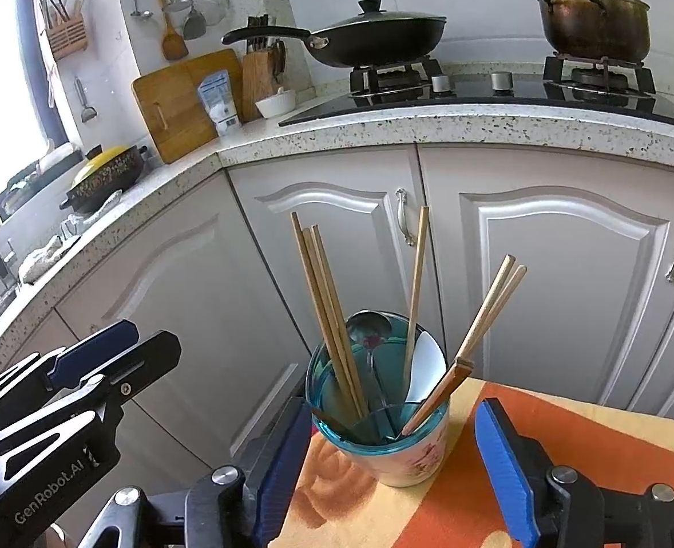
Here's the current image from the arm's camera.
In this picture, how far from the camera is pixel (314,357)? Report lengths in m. 0.303 m.
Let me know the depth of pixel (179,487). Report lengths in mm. 690 mm.
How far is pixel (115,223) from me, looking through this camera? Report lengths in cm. 53.7 cm.
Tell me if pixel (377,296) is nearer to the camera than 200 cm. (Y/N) Y.
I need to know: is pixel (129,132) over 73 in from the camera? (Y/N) N.
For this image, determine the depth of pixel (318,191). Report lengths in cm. 65.3 cm.
